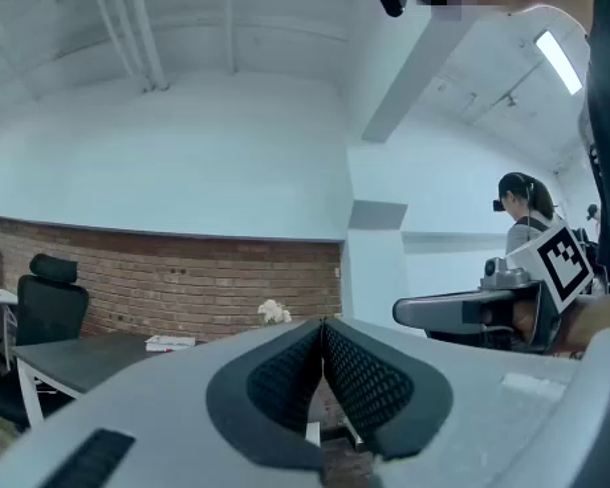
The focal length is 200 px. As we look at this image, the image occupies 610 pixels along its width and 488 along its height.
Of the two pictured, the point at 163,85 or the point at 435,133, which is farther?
the point at 435,133

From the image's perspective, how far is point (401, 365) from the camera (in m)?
0.06

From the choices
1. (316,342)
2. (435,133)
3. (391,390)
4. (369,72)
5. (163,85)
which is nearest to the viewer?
(391,390)

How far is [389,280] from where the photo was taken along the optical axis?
49.14 inches

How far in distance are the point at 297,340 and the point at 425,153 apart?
214.9 cm

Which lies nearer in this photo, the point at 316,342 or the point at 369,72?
the point at 316,342

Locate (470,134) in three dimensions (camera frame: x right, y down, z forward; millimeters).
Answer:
(2175, -1404, 1897)

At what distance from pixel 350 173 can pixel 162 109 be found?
172.5 cm

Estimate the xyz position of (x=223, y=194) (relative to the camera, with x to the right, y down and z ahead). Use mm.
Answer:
(-547, -321, 1275)

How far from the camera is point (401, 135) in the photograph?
164.2 centimetres

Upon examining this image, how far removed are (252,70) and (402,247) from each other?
218.9 centimetres

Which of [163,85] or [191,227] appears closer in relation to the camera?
[191,227]

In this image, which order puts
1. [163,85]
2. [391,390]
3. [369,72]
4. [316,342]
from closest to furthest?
1. [391,390]
2. [316,342]
3. [369,72]
4. [163,85]

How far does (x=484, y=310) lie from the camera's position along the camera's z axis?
0.12 meters

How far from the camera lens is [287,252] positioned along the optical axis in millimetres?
1401

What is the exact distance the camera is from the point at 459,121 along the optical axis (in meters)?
1.93

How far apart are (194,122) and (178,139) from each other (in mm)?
202

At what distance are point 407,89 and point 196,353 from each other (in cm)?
139.9

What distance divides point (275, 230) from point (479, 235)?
1.89 metres

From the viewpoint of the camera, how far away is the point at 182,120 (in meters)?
1.35

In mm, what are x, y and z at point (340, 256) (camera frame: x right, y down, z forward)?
(253, 94, 1442)

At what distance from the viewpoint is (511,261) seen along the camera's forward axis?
5.82 inches

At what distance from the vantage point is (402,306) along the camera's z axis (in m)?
0.17
